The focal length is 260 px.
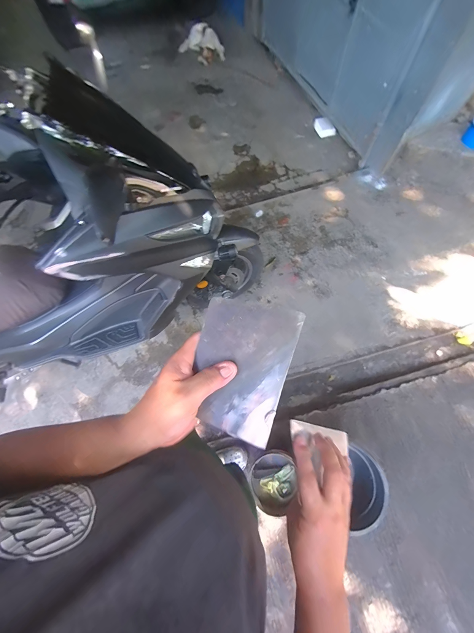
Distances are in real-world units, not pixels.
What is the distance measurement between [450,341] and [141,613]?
1719 millimetres

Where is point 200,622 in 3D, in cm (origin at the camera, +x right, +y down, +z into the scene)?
(-3.2, 26.7, 22.4)

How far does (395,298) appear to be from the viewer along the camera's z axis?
4.945 ft

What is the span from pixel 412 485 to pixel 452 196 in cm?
175.6

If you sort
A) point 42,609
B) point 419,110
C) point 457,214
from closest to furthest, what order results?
point 42,609 < point 419,110 < point 457,214

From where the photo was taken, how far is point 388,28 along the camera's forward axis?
1.417 metres

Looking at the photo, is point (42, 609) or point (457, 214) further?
point (457, 214)

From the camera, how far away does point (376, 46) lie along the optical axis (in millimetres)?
1519

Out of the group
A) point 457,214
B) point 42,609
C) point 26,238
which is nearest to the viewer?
point 42,609

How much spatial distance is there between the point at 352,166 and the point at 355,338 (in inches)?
60.29

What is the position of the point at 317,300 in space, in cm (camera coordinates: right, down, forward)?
(50.2, -9.9, 160.5)

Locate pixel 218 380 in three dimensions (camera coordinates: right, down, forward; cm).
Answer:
(-1.8, 6.4, 25.8)

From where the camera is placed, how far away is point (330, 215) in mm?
1866

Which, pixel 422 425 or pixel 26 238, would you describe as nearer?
pixel 422 425

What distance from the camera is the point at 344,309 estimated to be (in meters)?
1.544

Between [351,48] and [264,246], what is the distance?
1322 millimetres

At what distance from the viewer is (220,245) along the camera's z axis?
1041 millimetres

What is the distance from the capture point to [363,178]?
1908 millimetres

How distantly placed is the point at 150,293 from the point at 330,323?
1019 millimetres

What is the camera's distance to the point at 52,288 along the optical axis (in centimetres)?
108.9

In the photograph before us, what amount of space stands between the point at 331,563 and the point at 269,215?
190.6cm

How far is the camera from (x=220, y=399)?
0.273 meters
